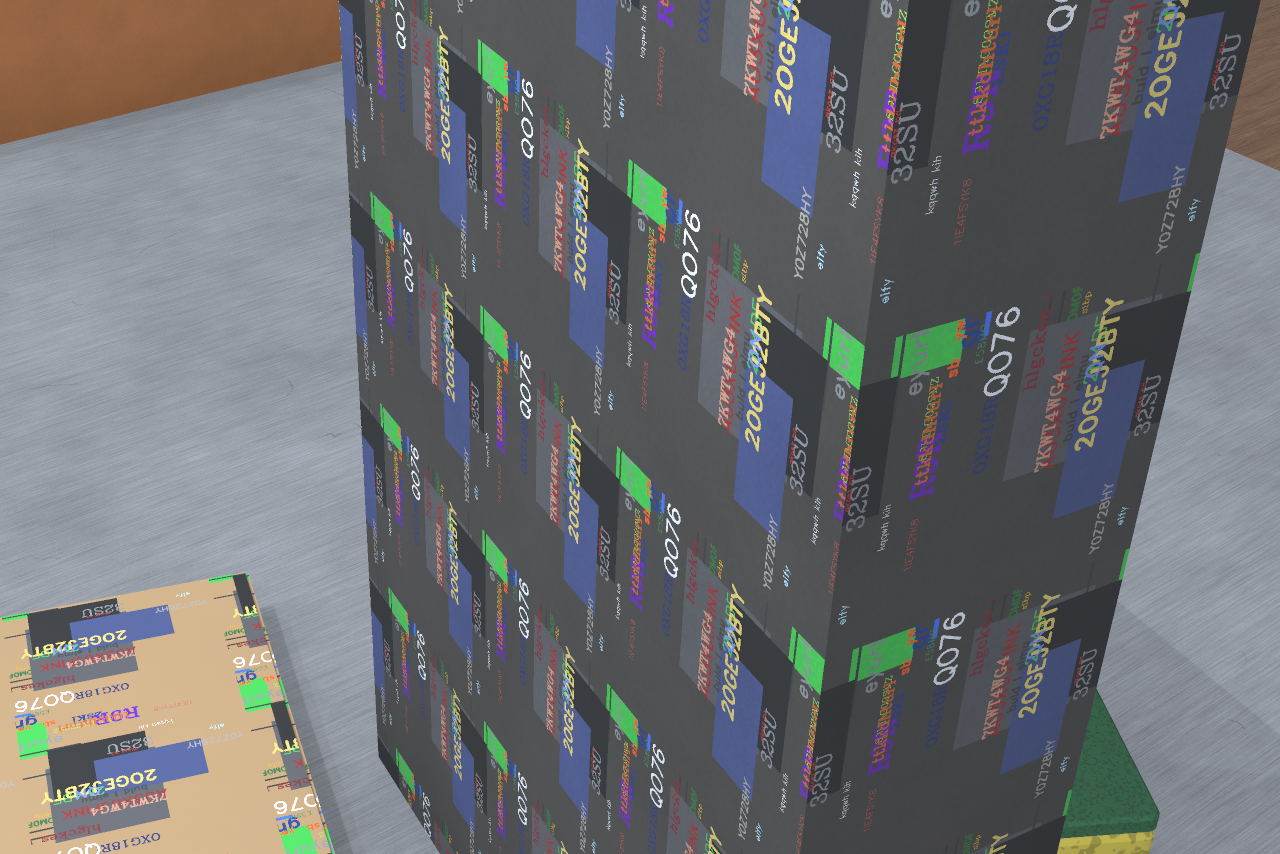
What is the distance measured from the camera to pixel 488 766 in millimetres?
424

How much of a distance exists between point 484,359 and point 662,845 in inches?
3.98

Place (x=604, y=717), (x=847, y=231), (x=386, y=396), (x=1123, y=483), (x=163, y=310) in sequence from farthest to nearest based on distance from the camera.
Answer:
1. (x=163, y=310)
2. (x=386, y=396)
3. (x=604, y=717)
4. (x=1123, y=483)
5. (x=847, y=231)

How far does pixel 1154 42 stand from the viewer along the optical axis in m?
0.24

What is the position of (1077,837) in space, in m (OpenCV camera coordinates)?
(0.112, 0.105, 0.467)

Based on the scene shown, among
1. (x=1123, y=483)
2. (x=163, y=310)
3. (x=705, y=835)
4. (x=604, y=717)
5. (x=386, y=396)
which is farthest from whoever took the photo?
(x=163, y=310)

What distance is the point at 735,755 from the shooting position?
1.011 feet

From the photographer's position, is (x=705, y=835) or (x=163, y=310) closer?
(x=705, y=835)

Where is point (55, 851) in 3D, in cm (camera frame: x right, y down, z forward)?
(-14.5, 10.5, 45.1)

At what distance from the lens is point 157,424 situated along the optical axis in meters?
0.64

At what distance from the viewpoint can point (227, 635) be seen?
0.52m

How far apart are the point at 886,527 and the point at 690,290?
0.05 metres

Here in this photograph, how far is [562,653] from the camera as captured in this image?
36.6 centimetres

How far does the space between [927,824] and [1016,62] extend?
0.459 feet

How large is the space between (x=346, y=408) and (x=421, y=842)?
213 mm

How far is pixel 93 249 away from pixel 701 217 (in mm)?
526

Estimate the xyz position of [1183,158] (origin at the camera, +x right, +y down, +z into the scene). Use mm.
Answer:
(77, -38, 257)

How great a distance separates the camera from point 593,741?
0.36 m

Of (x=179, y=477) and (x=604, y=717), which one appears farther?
(x=179, y=477)

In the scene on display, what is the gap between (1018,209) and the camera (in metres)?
0.24

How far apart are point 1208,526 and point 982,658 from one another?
348 millimetres

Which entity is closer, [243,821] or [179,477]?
[243,821]

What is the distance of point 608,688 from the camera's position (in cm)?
34.9
